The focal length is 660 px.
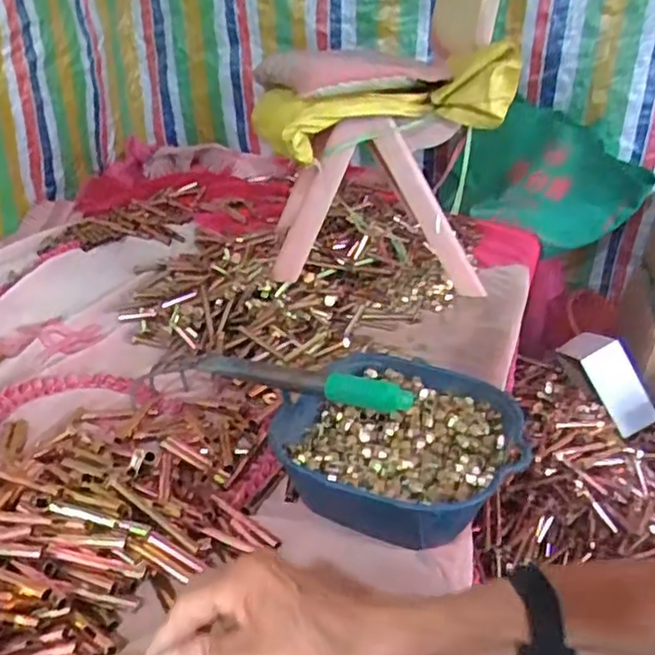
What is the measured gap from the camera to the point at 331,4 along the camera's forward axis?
1326 millimetres

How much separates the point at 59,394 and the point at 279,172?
885mm

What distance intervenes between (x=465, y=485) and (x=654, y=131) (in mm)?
1126

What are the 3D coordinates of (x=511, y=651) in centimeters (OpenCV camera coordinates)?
(10.9, 19.2, 39.0)

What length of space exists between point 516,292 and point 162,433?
2.462 feet

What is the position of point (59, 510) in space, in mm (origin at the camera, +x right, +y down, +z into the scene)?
(-221, 151, 545)

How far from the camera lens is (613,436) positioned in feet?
3.706

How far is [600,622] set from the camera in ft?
1.293

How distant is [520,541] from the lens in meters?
1.030

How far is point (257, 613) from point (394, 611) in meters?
0.081

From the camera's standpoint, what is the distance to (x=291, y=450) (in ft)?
2.105

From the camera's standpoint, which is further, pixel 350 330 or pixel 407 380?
pixel 350 330

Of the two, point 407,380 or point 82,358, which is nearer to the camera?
point 407,380

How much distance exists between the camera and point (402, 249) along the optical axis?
1.132 metres

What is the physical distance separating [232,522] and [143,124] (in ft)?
3.966

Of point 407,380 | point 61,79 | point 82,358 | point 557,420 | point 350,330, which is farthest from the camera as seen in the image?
point 61,79

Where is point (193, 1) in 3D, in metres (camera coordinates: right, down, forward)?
(-0.283, -0.690, 1.395)

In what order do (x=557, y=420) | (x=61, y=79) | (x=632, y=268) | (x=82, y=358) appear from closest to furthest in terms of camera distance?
(x=82, y=358) < (x=557, y=420) < (x=61, y=79) < (x=632, y=268)

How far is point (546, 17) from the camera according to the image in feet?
4.792

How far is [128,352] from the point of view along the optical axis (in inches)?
36.05

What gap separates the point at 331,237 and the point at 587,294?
69.8cm

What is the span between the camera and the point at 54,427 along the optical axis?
734 millimetres

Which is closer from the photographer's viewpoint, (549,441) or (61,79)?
(549,441)
